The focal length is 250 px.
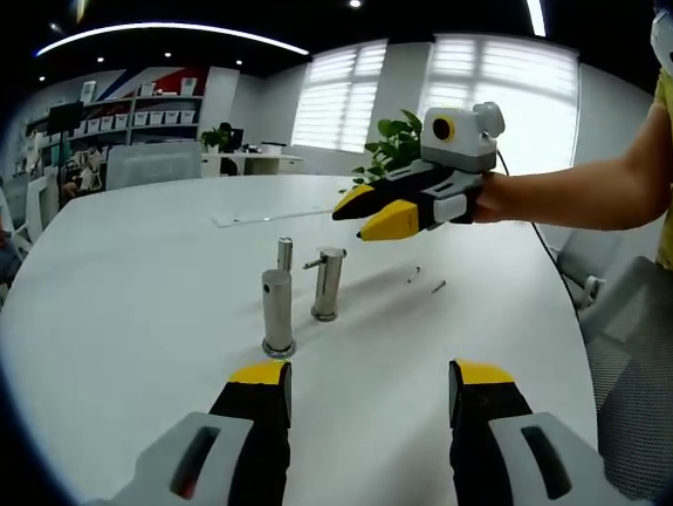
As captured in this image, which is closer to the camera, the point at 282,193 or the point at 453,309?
the point at 453,309

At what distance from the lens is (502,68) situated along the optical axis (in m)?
1.56

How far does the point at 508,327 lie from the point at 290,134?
450.0cm

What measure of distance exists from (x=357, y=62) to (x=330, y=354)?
3.92m

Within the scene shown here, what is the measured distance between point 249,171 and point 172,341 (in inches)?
150.30

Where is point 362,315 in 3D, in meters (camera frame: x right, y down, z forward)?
(0.025, 0.061, 0.236)

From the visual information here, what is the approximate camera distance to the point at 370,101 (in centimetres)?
283.1

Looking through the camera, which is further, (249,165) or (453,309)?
(249,165)

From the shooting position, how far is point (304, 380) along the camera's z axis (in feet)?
0.51

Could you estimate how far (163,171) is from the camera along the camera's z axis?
78.2 centimetres

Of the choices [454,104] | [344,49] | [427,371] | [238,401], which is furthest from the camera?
[344,49]

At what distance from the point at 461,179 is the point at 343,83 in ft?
12.43

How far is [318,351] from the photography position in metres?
0.18

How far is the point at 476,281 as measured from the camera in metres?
0.34

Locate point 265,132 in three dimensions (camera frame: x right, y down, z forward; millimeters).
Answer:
(-1525, -2448, 4535)

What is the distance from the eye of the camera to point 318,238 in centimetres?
41.8

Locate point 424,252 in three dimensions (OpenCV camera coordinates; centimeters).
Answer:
(16.0, -0.1, 43.2)

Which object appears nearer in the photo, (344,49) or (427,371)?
(427,371)

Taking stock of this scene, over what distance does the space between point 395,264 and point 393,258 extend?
0.02 metres

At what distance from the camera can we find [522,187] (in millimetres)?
209

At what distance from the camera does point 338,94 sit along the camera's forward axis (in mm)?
3173

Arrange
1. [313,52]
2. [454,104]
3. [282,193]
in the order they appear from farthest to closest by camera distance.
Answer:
[313,52]
[454,104]
[282,193]

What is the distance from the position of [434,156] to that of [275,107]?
5.05m
